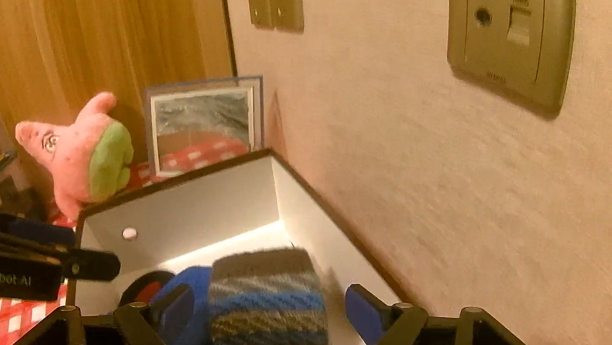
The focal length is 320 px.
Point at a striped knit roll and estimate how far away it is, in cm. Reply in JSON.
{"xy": [269, 311], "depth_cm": 23.5}
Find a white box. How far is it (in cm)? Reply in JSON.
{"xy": [185, 208], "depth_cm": 37.5}
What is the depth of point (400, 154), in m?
0.257
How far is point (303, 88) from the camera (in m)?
0.386
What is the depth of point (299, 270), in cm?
26.2
